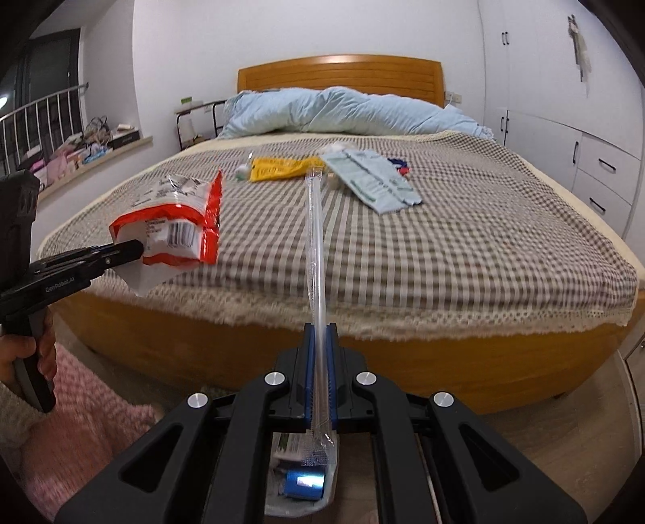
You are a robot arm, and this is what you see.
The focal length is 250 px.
Input: What's the distance from my viewpoint to the surface at x=487, y=84 in mm?
Output: The surface at x=487, y=84 sits about 1336 mm away.
Input: What is the distance between the surface at x=184, y=343 and the surface at x=274, y=66, measured point to point in mm?
Output: Best guess: 2233 mm.
Input: the surface at x=184, y=343 further from lens than the surface at x=198, y=186
Yes or no?
Output: Yes
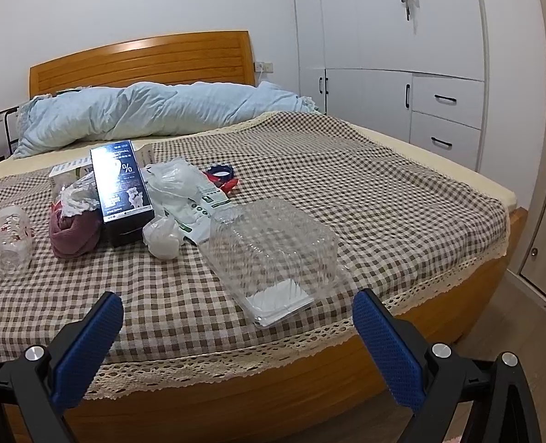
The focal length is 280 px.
Input: What's the distance from my viewpoint to the surface at x=400, y=80 in mm?
Output: The surface at x=400, y=80 sits about 1268 mm away.
Input: What is the distance between the surface at x=297, y=142 and the surface at x=423, y=243, measured point to point in mm?
Output: Best guess: 539 mm.
Input: the surface at x=264, y=175 further from lens than the surface at x=297, y=142
Yes or no?
Output: No
